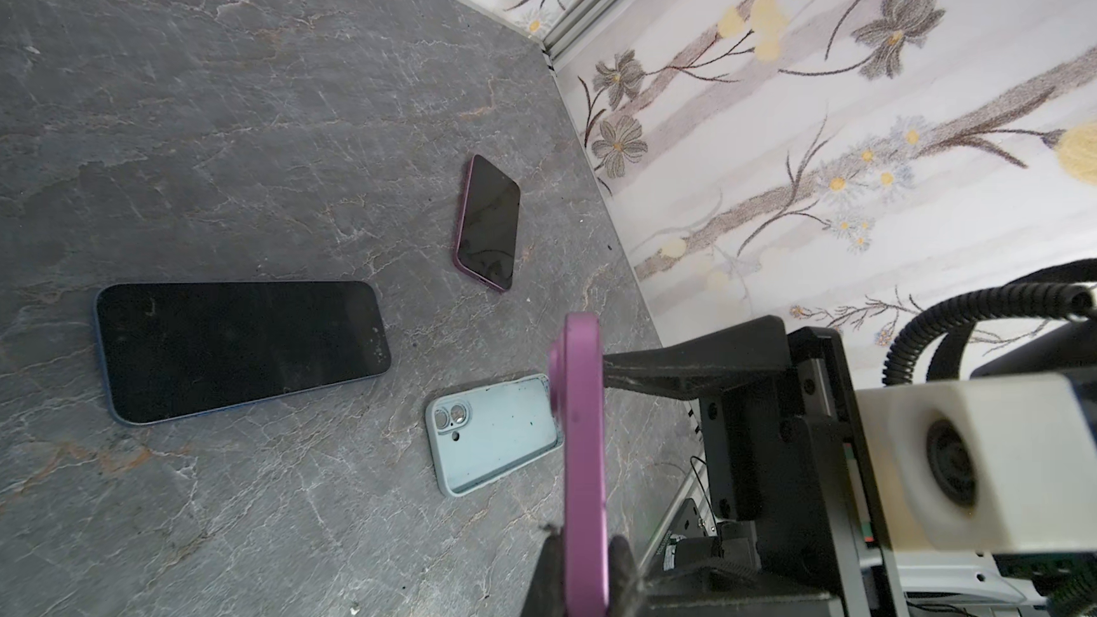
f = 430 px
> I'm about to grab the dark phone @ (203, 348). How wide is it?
6.9 cm
